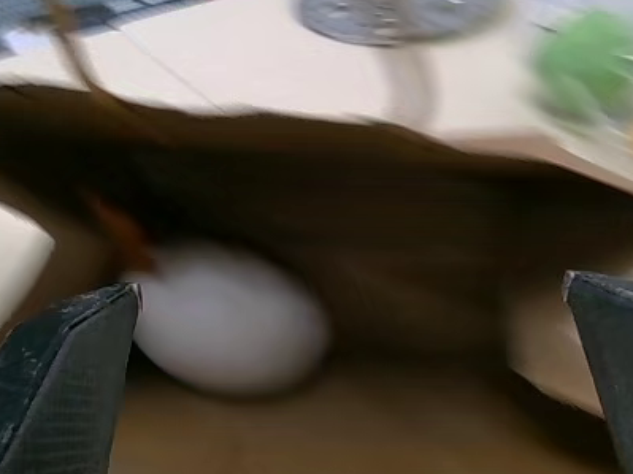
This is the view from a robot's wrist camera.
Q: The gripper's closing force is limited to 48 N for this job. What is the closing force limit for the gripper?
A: The closing force limit is 48 N.
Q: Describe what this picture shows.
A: A blurry view from a gripper looking into a brown container with a white, egg-shaped object inside, and a pale surface with other items behind it.
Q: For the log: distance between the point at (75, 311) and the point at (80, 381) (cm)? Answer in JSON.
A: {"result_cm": 1.1}
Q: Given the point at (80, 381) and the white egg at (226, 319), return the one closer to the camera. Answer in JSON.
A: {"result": "point at (80, 381)"}
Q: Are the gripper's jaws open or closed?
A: Open
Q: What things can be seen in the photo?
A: Gripper jaws, brown container, white egg-shaped object, pale surface, round grey object, green object
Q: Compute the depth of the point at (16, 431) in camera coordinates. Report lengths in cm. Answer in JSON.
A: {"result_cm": 6.1}
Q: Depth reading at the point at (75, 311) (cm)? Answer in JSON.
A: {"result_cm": 8.2}
